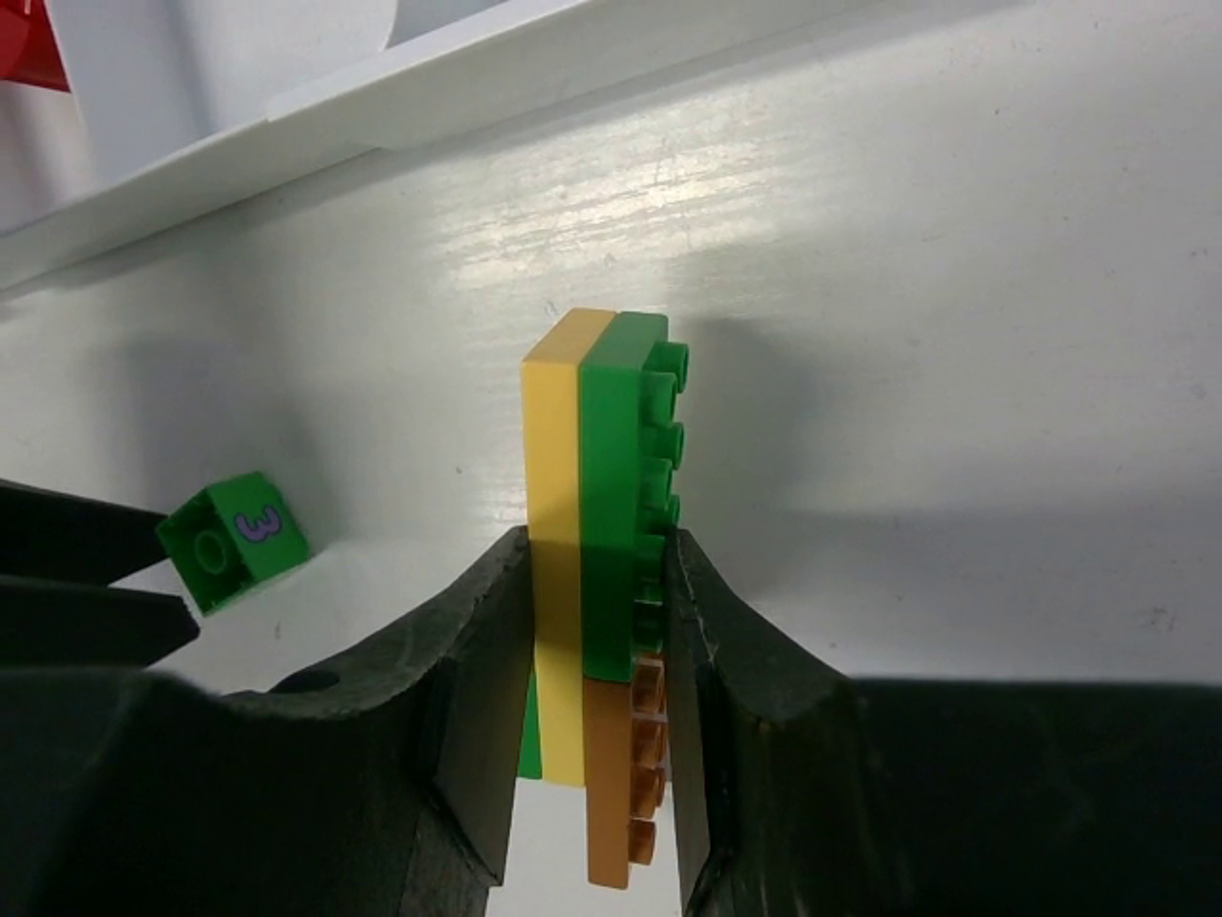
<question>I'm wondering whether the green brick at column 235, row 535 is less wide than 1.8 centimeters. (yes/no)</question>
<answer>no</answer>
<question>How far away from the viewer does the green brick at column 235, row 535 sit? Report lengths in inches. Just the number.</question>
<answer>8.4</answer>
